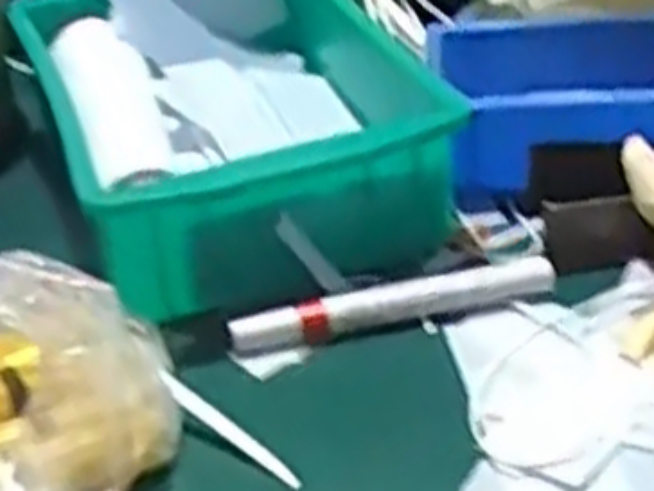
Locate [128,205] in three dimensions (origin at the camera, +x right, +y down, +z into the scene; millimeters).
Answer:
(-82, -16, 533)

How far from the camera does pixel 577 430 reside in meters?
0.50

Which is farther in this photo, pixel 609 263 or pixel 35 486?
pixel 609 263

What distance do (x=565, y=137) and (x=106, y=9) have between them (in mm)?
246

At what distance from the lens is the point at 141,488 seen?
48.8 centimetres

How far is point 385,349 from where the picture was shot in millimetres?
561

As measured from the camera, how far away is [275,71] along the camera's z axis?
718 mm

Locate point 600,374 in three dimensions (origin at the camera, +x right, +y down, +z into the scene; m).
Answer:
(0.112, 0.053, 0.531)

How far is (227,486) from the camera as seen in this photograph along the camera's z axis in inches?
19.48

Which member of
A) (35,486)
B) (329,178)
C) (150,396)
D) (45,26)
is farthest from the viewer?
(45,26)

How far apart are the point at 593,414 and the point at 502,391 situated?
1.52 inches

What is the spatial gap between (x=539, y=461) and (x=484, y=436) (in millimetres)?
25

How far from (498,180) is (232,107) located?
0.16m

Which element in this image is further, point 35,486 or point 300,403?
point 300,403

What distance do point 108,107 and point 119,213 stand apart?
0.725ft

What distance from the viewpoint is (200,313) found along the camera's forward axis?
582 mm

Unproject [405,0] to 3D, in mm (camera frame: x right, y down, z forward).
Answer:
(47, -146, 787)

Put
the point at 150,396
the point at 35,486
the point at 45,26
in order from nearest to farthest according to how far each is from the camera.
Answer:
1. the point at 35,486
2. the point at 150,396
3. the point at 45,26

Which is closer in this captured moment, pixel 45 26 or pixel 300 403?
pixel 300 403

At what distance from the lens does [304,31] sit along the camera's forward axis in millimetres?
735

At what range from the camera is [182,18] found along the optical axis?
2.376 feet

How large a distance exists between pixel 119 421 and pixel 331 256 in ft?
0.47

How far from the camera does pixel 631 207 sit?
0.59m
